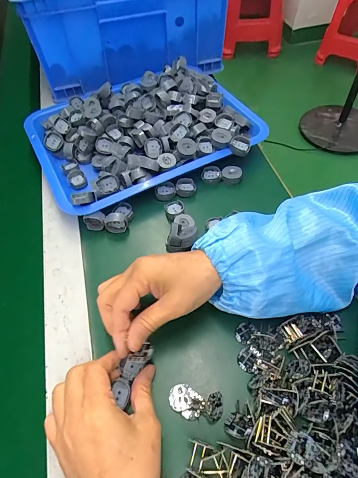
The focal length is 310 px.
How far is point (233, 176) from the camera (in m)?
0.449
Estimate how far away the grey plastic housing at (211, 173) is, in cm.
45.9
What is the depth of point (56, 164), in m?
0.467
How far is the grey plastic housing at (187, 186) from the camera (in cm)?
44.6
